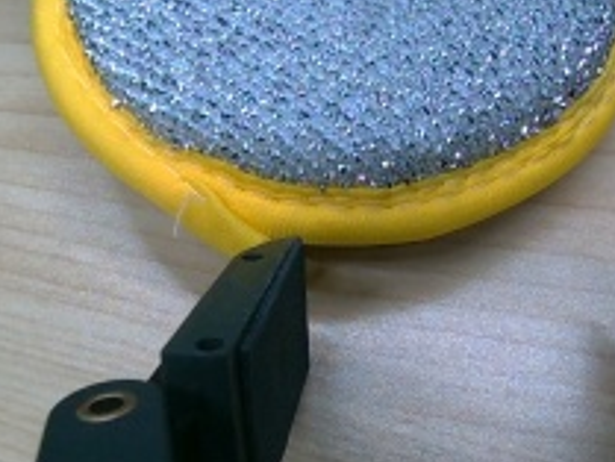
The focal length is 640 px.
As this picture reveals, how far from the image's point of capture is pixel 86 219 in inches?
5.23

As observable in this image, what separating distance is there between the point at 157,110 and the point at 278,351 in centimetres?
5.2

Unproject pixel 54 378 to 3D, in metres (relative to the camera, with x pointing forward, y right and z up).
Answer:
(0.116, -0.042, -0.025)

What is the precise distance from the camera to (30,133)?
0.147 metres

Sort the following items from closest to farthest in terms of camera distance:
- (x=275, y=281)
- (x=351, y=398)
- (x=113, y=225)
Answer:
1. (x=275, y=281)
2. (x=351, y=398)
3. (x=113, y=225)

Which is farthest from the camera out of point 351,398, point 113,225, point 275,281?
point 113,225

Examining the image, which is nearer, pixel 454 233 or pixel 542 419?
pixel 542 419

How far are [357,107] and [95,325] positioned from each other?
60 mm

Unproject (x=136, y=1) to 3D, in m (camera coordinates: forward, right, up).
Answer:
(0.123, -0.029, 0.041)

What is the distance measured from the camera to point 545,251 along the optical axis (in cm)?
11.7

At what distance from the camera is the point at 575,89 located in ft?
0.361

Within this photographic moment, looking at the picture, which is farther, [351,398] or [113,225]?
[113,225]

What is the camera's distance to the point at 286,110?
0.363ft

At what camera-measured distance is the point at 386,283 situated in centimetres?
11.8

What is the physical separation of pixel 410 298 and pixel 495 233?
0.022 meters

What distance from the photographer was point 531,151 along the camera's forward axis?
0.359ft

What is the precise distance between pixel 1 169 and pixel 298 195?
2.69 inches

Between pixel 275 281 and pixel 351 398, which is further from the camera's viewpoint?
pixel 351 398

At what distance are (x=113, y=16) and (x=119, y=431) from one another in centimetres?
8.3

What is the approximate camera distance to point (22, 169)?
0.142 meters

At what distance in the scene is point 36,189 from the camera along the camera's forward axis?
13.8 cm

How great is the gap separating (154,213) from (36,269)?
0.076ft

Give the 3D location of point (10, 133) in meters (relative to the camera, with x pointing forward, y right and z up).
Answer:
(0.147, -0.061, 0.020)
